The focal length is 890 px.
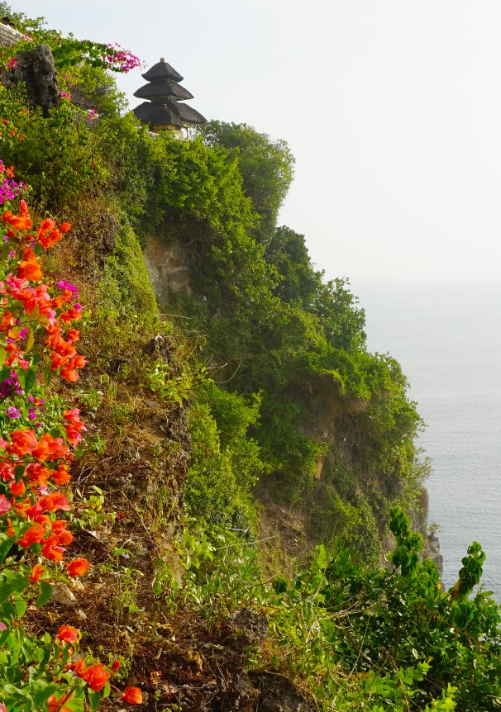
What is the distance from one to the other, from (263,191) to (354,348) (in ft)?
19.3

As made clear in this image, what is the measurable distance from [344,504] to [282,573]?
47.8 ft

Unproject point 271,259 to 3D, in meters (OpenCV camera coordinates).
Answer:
(0.65, -3.04, 27.36)

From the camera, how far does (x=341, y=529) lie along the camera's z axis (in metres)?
23.0

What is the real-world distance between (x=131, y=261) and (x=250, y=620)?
7651 millimetres

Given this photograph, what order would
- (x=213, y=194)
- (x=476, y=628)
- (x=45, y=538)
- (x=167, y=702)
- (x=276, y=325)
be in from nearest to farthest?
(x=45, y=538) → (x=167, y=702) → (x=476, y=628) → (x=213, y=194) → (x=276, y=325)

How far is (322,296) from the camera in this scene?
29330 mm

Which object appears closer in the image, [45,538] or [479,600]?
[45,538]

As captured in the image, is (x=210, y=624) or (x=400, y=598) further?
(x=400, y=598)

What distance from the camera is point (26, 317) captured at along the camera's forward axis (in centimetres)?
365

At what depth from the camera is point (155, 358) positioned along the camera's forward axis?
719 centimetres

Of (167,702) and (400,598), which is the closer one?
(167,702)

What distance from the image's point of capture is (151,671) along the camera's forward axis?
400cm

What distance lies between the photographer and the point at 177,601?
4613mm

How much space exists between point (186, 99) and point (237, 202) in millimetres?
9324

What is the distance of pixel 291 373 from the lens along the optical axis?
75.3ft

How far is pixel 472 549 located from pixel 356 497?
16.8 meters

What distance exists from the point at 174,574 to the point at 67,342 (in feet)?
4.73

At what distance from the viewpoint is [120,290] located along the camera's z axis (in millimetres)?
9881

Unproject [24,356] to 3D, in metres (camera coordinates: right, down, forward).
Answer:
(-0.93, -0.01, 3.65)

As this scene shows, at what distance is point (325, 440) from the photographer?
23794 mm

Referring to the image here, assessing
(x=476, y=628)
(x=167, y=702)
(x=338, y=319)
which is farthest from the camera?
(x=338, y=319)

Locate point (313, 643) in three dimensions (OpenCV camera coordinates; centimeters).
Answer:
(37, 169, 542)
